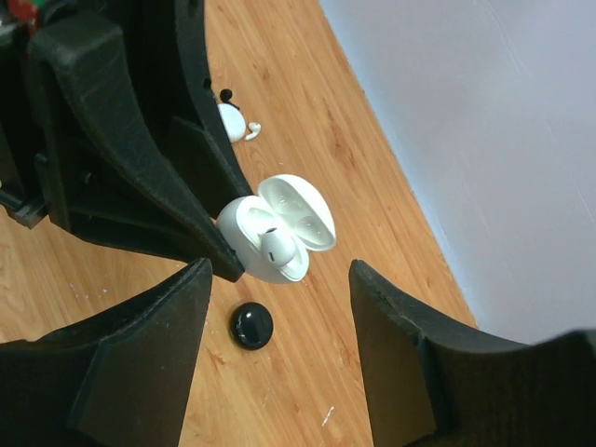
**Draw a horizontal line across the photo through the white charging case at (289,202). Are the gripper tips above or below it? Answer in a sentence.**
In the photo, the gripper tips are below the white charging case at (289,202).

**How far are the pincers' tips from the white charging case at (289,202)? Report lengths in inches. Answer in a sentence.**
The white charging case at (289,202) sits 1.3 in from the gripper's fingertips.

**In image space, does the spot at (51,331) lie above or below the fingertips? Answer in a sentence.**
In the 2D image, the spot at (51,331) is below the fingertips.

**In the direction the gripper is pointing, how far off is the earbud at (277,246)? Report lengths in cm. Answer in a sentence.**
Along the gripper's pointing direction, the earbud at (277,246) lies ahead of the fingertips by 1.1 cm.

